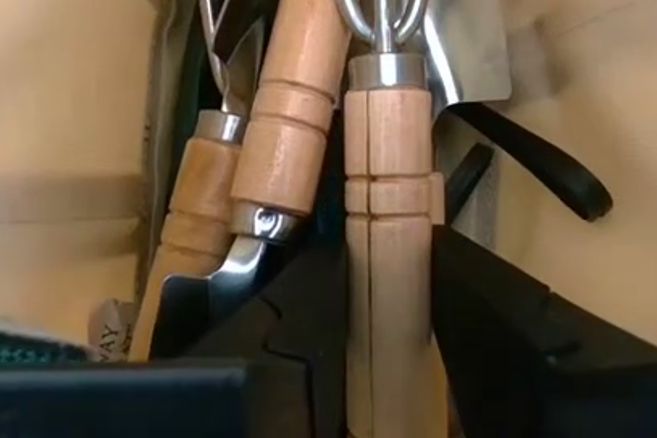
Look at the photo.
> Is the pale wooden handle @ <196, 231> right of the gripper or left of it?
From what I can see, left.
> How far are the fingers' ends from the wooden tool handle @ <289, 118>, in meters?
Close to 0.033 m.
